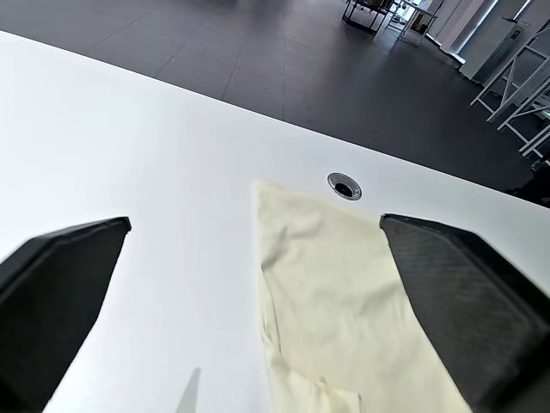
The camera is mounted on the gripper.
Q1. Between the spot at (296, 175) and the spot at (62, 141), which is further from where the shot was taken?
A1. the spot at (296, 175)

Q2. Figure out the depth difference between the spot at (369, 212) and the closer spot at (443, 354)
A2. about 33.7 centimeters

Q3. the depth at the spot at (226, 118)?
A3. about 45.4 centimeters

